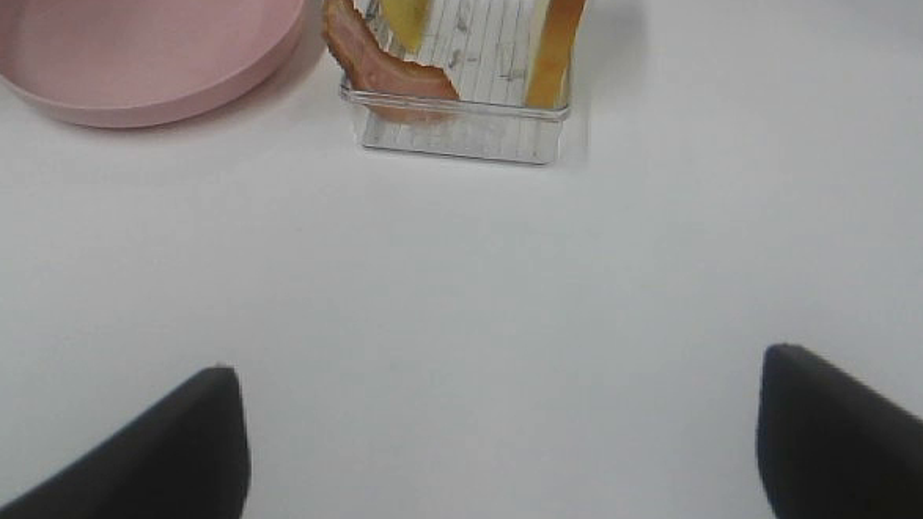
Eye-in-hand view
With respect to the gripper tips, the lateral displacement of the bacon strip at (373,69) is 6 centimetres to the left.
